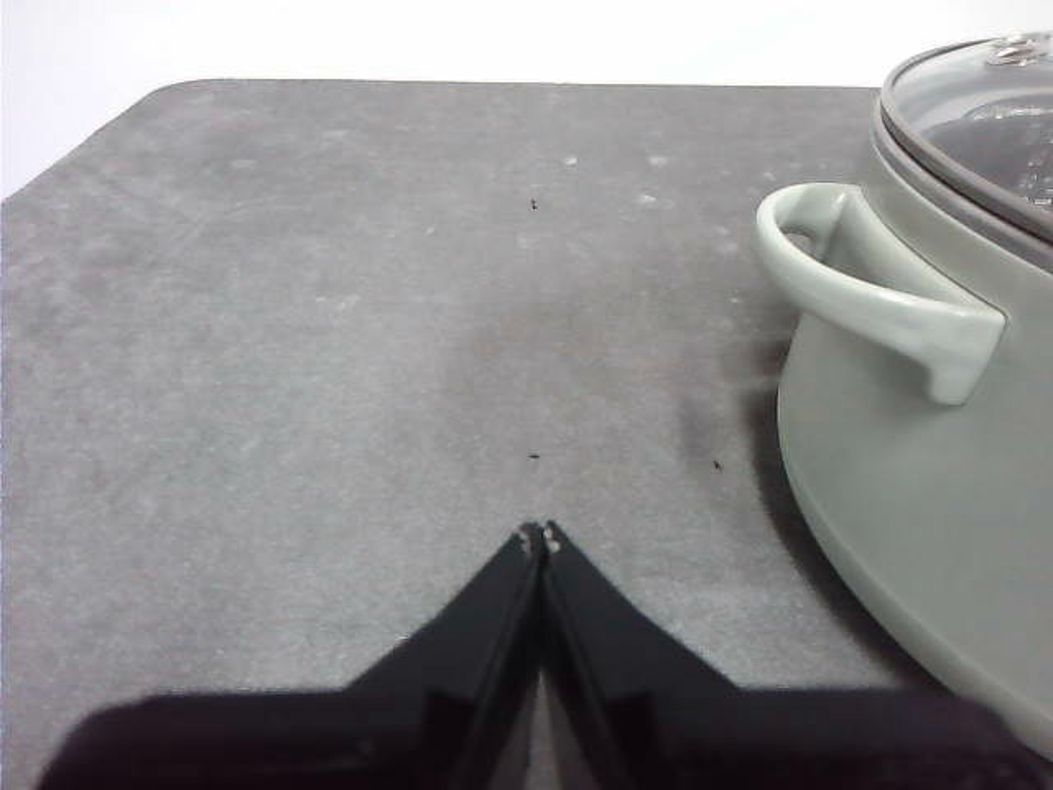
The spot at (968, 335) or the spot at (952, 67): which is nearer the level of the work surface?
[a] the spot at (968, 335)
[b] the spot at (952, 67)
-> a
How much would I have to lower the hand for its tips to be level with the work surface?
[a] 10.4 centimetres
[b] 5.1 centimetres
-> a
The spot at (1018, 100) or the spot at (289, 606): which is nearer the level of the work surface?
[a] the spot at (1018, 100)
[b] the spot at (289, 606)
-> b
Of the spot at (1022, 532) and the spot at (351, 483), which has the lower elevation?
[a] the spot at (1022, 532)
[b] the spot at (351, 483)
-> b
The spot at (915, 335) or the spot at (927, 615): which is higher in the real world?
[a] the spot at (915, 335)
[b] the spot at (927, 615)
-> a
